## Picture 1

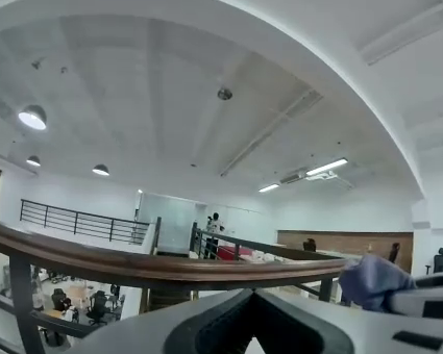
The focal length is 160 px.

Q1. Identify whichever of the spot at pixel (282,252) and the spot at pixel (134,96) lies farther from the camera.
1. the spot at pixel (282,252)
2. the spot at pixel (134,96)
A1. 2

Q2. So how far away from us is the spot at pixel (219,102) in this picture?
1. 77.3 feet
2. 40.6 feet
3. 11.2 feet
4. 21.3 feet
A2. 3

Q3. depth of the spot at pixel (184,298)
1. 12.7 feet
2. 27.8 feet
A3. 1

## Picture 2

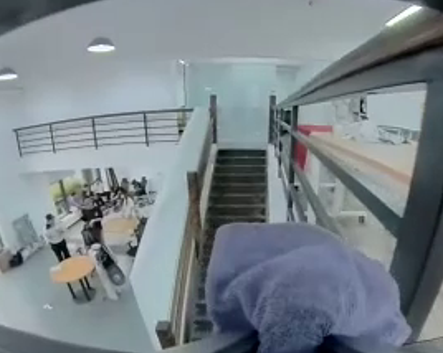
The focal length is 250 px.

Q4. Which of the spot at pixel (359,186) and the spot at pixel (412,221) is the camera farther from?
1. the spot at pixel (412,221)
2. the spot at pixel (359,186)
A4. 2

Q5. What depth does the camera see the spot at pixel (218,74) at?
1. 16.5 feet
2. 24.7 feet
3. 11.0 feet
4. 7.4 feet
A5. 2

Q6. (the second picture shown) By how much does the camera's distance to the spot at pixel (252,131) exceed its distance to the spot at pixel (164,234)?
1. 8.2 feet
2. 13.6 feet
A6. 2

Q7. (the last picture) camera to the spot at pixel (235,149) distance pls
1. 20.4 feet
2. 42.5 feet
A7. 1

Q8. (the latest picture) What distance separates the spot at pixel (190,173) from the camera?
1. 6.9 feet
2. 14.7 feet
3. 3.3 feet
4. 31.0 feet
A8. 2

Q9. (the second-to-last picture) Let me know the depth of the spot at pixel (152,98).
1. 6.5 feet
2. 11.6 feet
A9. 2

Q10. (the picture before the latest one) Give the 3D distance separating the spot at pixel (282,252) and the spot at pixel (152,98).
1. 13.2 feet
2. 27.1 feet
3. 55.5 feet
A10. 1

